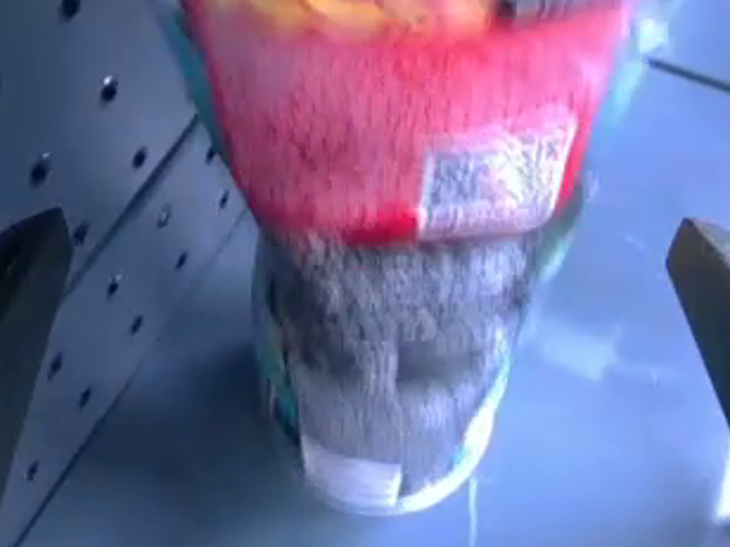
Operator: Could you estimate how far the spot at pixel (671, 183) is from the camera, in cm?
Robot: 26.3 cm.
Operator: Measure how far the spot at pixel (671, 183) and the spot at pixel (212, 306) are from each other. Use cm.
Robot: 15.4 cm.
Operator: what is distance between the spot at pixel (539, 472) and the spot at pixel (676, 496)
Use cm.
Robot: 3.7 cm.
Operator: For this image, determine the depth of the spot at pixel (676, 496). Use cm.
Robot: 21.6 cm.
